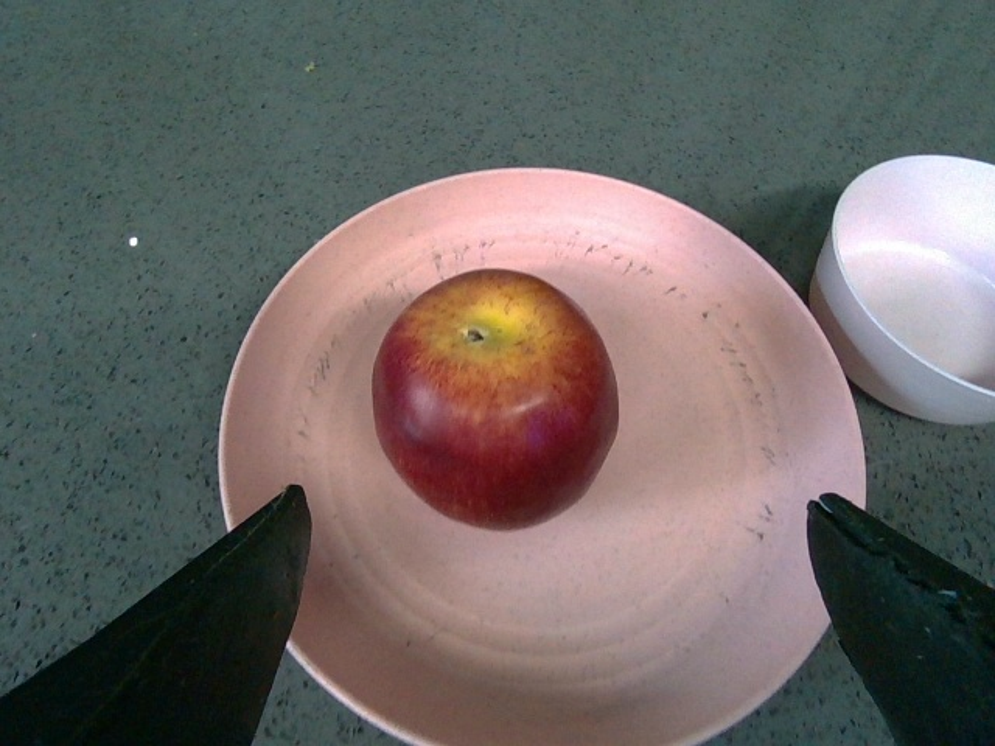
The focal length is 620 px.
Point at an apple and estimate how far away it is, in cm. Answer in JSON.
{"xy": [493, 395], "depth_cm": 16.6}
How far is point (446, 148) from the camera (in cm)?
32.0
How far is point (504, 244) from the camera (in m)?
0.278
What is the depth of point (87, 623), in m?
0.202
